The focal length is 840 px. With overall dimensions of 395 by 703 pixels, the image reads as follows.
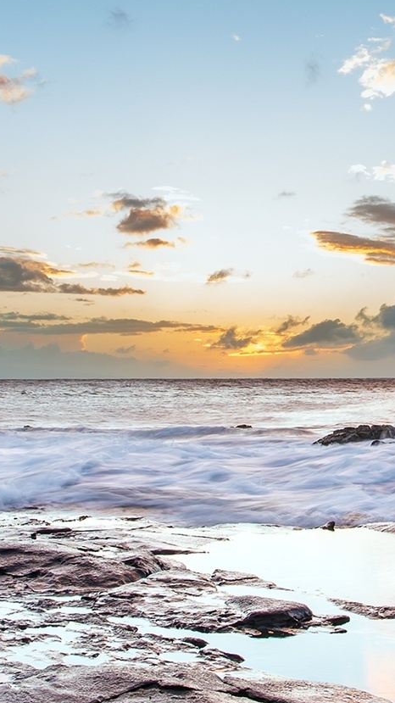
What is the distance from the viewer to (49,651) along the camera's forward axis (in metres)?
4.73

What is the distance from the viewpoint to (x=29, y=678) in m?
4.19

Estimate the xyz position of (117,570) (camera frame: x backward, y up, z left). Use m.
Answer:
(-6.72, -1.75, 0.63)

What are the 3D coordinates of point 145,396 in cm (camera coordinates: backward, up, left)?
(-5332, -298, 326)

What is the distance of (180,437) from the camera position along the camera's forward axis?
23.0 m

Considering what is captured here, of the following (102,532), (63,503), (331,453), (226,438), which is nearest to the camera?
(102,532)

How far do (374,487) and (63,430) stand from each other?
1501 centimetres

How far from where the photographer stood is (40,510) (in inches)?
428

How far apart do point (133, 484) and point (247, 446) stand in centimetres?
660

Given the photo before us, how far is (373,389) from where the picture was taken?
6967 centimetres

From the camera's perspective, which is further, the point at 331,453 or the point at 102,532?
the point at 331,453

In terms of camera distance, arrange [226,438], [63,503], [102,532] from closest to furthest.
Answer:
[102,532] < [63,503] < [226,438]

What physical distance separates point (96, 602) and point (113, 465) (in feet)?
27.6

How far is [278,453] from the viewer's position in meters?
16.9

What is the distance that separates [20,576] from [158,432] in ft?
59.1

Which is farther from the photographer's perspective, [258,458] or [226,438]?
[226,438]

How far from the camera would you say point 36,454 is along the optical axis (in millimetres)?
15340

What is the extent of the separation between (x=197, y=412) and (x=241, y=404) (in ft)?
24.6

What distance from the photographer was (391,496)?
1092 cm

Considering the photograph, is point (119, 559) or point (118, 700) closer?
point (118, 700)

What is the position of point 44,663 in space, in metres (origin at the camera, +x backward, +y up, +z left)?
(-4.52, -1.67, 0.81)

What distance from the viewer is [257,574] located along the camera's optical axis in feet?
22.4

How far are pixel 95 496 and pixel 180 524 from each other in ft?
7.98
